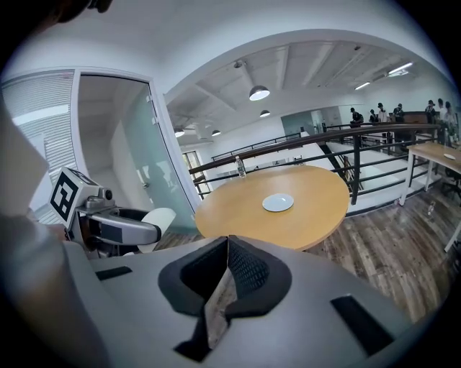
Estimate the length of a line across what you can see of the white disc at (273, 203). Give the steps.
Real size ≈ 15.3 cm
Edge pixels: (262, 203), (293, 203)
Size in pixels = 293 - 262 = 31 px
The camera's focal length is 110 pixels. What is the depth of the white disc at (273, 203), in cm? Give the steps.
Distance from the camera = focal length * real size / size in pixels = 110 * 15.3 / 31 = 54.3 cm
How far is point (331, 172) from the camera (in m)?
0.583
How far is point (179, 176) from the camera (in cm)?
132.4
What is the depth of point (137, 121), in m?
1.172
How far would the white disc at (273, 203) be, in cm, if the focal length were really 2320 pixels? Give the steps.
Distance from the camera = focal length * real size / size in pixels = 2320 * 15.3 / 31 = 1145.0 cm
